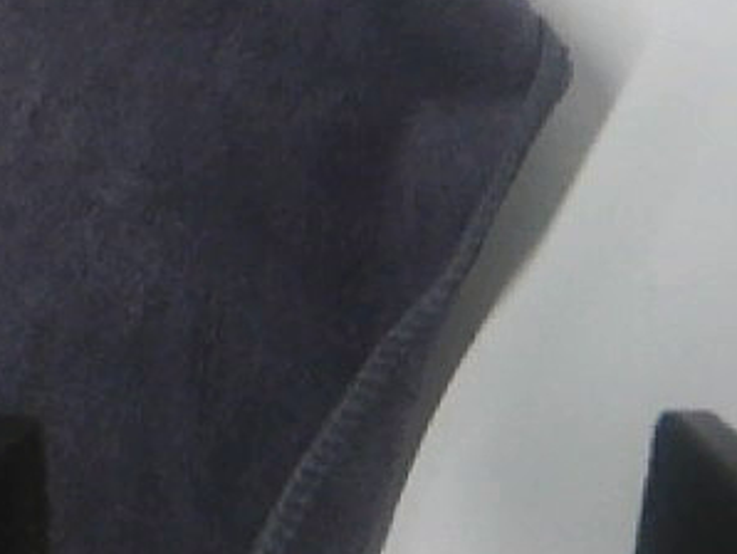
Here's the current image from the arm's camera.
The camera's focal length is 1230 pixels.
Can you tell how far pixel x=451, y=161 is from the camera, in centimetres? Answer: 25.3
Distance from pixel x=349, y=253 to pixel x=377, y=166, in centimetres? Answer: 1.9
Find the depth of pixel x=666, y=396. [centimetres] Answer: 24.5
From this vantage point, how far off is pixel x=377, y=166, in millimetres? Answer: 255
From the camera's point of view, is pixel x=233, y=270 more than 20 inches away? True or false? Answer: False.
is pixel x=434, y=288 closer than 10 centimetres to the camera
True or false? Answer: False.
